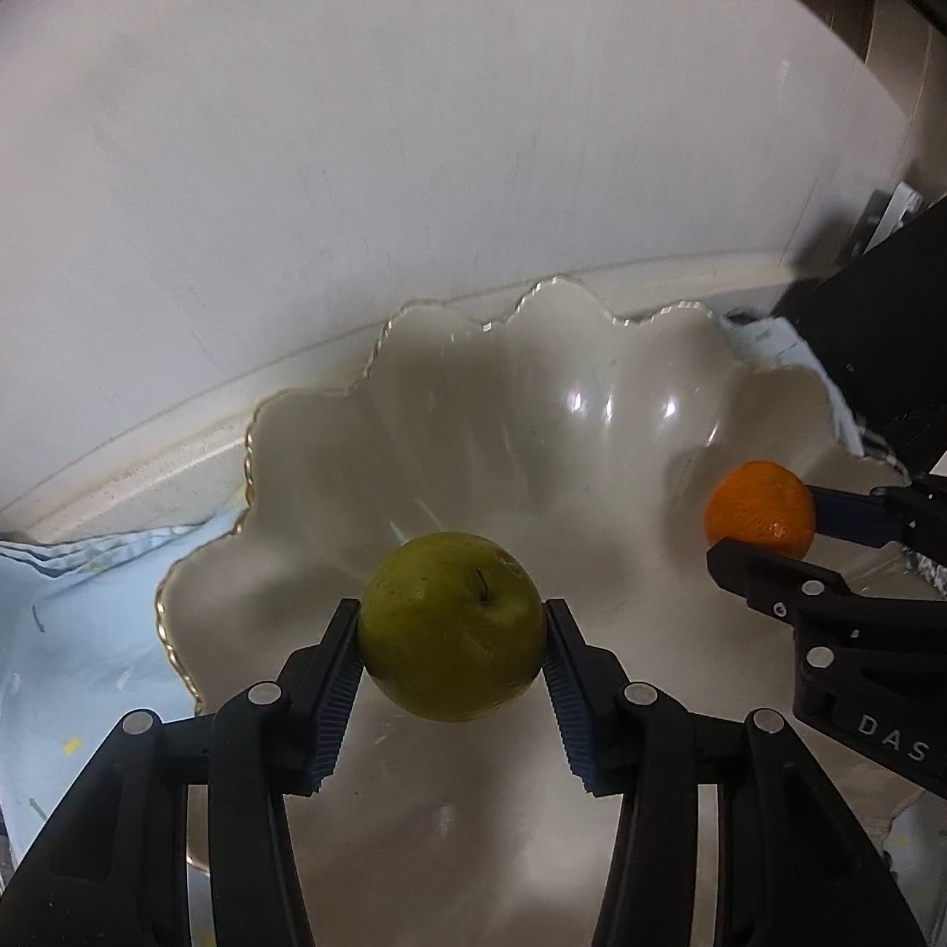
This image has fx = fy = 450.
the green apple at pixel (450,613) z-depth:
9 centimetres
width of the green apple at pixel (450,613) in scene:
4 centimetres
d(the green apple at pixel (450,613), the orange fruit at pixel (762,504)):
11 centimetres
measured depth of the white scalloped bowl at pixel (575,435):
18 centimetres
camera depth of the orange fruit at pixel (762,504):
13 centimetres
